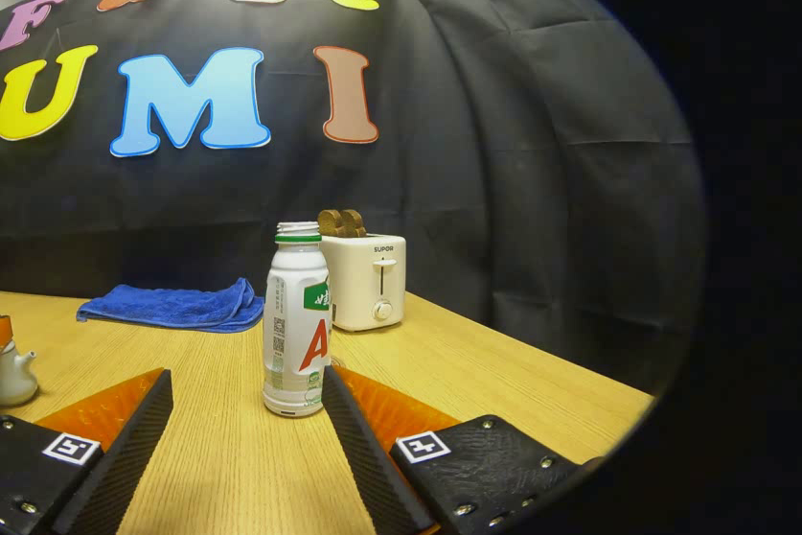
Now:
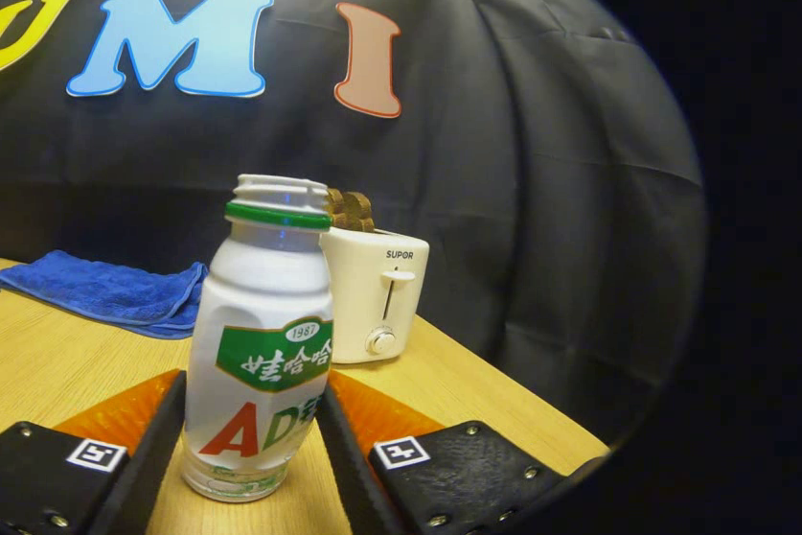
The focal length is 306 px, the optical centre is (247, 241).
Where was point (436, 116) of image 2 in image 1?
[407, 133]
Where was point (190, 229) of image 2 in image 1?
[227, 254]
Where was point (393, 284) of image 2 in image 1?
[382, 269]
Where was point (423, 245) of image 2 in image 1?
[401, 240]
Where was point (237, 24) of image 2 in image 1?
[239, 82]
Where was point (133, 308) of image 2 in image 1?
[204, 314]
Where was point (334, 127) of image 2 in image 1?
[328, 158]
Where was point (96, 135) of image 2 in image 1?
[143, 187]
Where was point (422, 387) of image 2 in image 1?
[421, 341]
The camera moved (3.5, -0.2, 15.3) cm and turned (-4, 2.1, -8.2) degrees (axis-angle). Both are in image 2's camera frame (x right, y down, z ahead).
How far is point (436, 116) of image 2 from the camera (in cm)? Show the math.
In image 1: (407, 133)
Lens distortion: too large to triangulate
Depth ≈ 49.3 cm
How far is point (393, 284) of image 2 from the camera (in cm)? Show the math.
In image 1: (382, 269)
Lens distortion: too large to triangulate
Depth ≈ 28.3 cm
